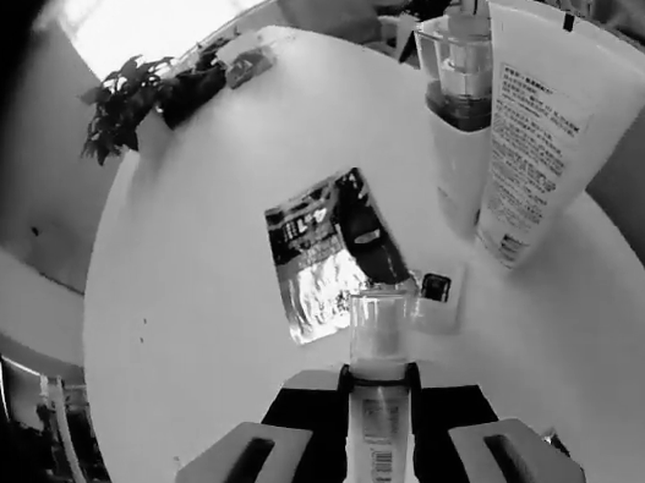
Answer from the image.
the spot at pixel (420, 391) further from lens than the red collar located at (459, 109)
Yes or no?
no
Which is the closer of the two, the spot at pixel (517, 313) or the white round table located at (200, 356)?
the spot at pixel (517, 313)
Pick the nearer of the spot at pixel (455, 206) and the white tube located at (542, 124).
the white tube located at (542, 124)
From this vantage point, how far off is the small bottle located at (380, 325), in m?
~0.104 m
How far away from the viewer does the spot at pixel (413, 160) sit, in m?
~0.250 m
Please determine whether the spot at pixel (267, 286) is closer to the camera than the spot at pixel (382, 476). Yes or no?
no
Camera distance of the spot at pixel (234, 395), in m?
~0.224 m
